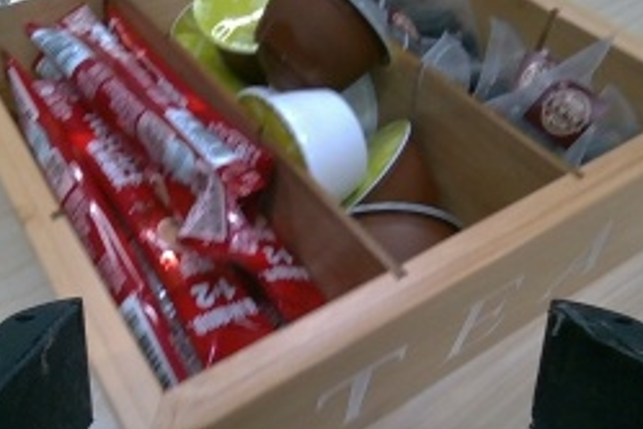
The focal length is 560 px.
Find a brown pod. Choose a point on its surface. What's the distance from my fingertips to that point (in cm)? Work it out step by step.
Where the fingertips would meet: at (313, 337), depth ≈ 11.4 cm
Brown pod: at (321, 34), depth ≈ 19.1 cm
Forward = object depth − fingertip depth = 19.1 − 11.4 = 7.7 cm
Right of the fingertips ≈ 0.9 cm
Down from the fingertips ≈ -9.8 cm
Total distance = √(forward² + right² + down²) = √(7.7² + 0.9² + (-9.8)²) = 12.5 cm
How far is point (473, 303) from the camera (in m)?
0.17
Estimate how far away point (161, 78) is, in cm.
21.9
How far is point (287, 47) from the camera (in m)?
0.20
